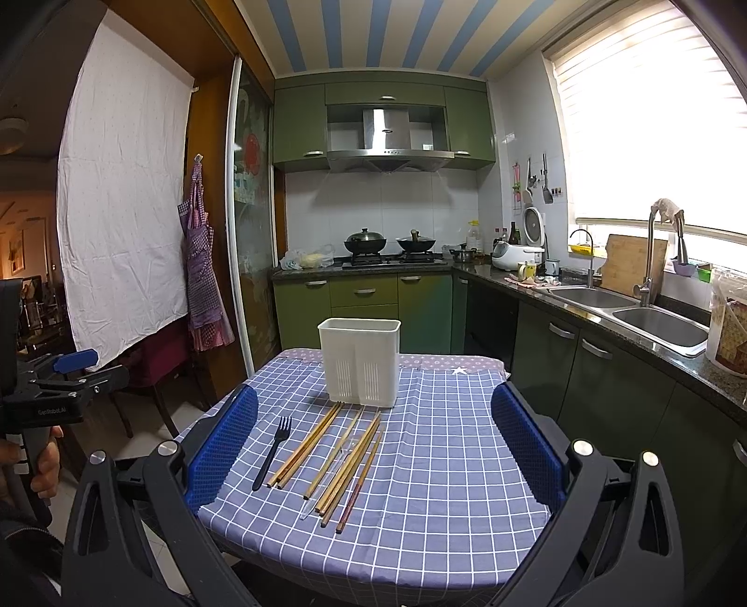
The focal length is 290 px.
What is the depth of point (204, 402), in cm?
159.7
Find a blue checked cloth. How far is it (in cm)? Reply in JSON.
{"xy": [447, 517], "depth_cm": 27.2}
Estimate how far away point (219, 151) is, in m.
1.22
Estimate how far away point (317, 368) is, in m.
0.70
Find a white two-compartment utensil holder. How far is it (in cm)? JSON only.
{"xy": [359, 349], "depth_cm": 50.0}
